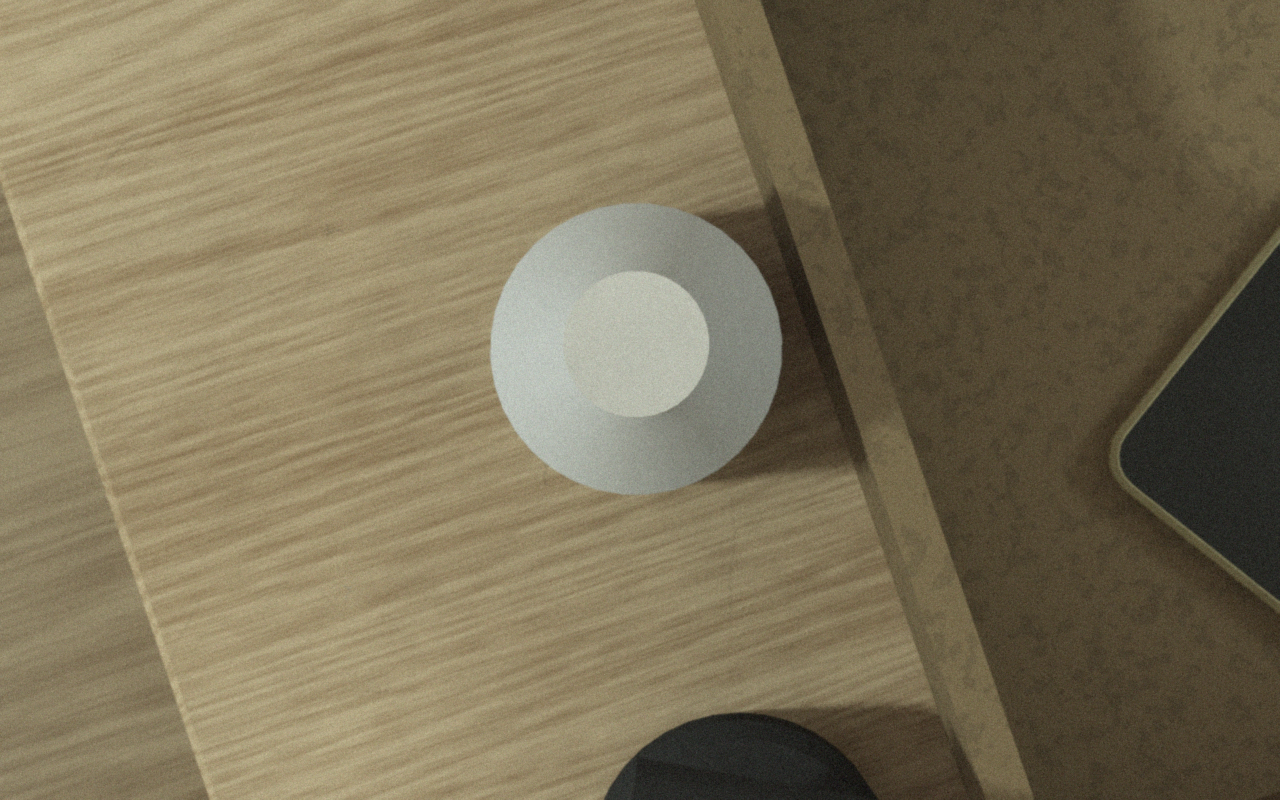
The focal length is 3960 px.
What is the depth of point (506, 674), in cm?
95.0
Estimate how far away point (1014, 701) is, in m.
0.95
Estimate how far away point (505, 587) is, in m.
0.95
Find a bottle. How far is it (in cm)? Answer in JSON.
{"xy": [636, 348], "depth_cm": 81.3}
